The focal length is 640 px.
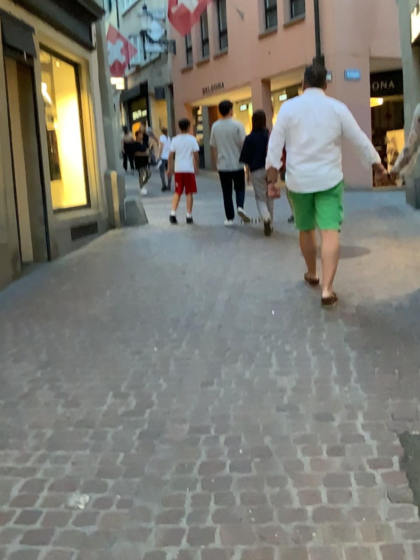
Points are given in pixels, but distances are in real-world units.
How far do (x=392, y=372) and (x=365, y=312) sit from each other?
1.13 meters

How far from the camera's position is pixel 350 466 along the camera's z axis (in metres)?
2.55

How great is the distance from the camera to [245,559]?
6.74 feet

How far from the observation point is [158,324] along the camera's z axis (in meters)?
4.65

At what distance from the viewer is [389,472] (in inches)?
98.1

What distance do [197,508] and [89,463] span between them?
605 millimetres

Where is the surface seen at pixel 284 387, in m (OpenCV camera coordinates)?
(0.39, 0.56, 3.38)

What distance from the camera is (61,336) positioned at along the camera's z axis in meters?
4.48

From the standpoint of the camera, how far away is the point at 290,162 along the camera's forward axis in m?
4.70

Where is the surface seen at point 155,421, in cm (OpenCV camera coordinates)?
(-26, 67, 310)

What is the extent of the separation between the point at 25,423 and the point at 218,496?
3.89 ft

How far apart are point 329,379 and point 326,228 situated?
67.6 inches

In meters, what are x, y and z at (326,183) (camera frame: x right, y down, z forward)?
(0.86, -0.71, 4.69)

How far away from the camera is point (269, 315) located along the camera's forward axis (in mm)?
4684

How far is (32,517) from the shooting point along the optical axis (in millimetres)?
2377

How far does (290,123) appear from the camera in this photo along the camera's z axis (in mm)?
4643

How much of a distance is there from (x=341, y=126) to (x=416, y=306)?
1.40m

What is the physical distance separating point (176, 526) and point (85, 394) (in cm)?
135
